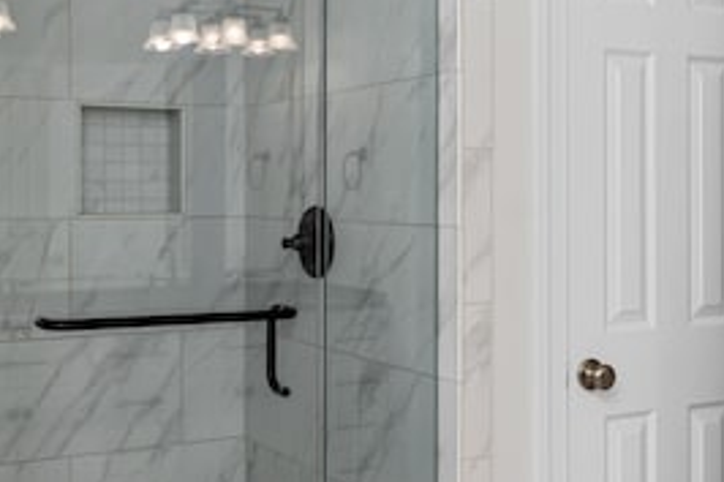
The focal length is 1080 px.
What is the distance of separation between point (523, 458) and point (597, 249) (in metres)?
0.48

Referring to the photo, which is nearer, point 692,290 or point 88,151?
point 88,151

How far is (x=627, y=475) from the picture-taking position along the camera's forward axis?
8.06 feet

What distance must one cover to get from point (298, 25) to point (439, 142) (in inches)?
15.3

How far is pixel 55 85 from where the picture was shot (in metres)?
2.00

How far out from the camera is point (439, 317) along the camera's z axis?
2.32m

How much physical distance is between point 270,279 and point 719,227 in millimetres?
1071

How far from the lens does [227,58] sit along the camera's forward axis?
2.19 meters

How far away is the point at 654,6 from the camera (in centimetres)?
243

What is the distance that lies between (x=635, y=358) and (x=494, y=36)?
30.9 inches

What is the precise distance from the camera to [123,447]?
7.10 ft

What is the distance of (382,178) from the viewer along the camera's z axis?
91.8 inches

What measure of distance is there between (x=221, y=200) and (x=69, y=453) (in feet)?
1.91

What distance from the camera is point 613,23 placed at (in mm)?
2378

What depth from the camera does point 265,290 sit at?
2290 mm

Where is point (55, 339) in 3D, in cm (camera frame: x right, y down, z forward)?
(-59, 19, 205)

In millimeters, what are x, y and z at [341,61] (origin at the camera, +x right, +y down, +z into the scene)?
(-45, -387, 2304)

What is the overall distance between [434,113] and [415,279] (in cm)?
36

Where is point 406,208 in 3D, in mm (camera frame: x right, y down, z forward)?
(95, -72, 2337)

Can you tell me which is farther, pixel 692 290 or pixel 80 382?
pixel 692 290
